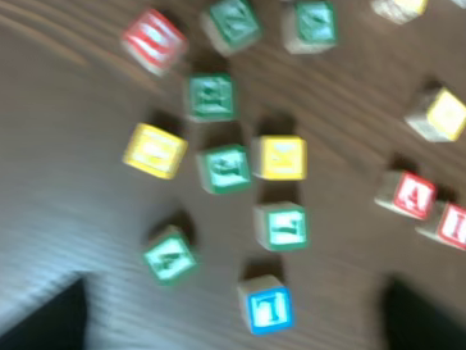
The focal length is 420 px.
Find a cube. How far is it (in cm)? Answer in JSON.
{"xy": [155, 42], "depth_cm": 28.8}
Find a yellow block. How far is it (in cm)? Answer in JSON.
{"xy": [448, 113], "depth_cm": 33.5}
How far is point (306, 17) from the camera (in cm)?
31.1
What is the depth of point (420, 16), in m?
0.364
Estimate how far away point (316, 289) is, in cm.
34.4
